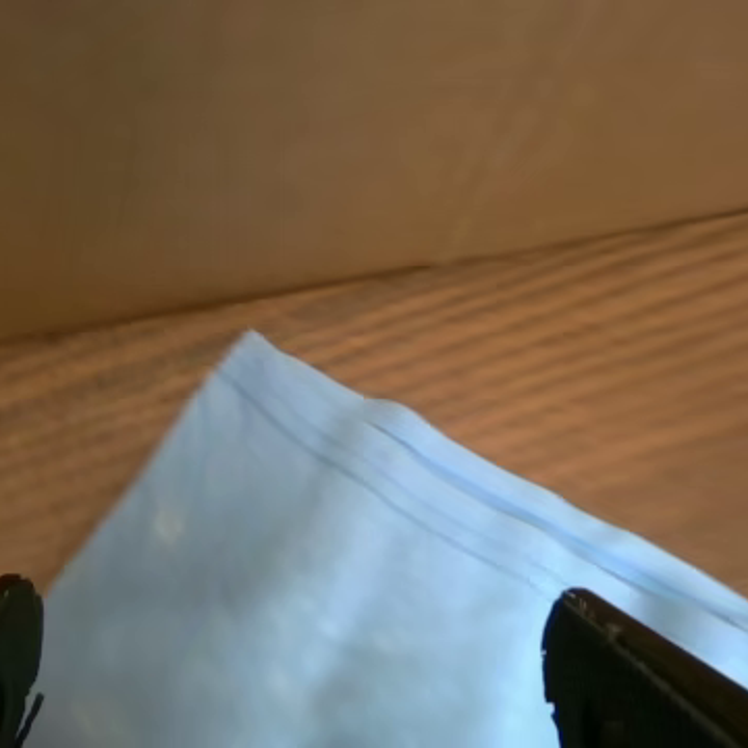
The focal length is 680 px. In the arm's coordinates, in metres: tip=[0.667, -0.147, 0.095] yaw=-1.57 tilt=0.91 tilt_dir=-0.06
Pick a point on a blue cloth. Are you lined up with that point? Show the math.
Blue cloth: at (304, 595)
Going straight down, the gripper lands at: (265, 657)
Offset right in the image ≈ 0.010 m
Offset up in the image ≈ 0.016 m
Image right, in the arm's axes = (cos(yaw), sin(yaw)) = (cos(-1.57), sin(-1.57)) = (0.001, -1.000)
Image up, in the arm's axes = (-sin(yaw), cos(yaw)) = (1.000, 0.001)
Move = offset right × image right + offset up × image up = 0.010 × (0.001, -1.000) + 0.016 × (1.000, 0.001) = (0.016, -0.010) m
Goal = tip + move = (0.667, -0.147) + (0.016, -0.010) = (0.683, -0.157) m
Distance to move = √(0.016² + (-0.010)²) = 0.019 m
Lined up (within 0.02 m)? 0.019 < 0.02, so yes
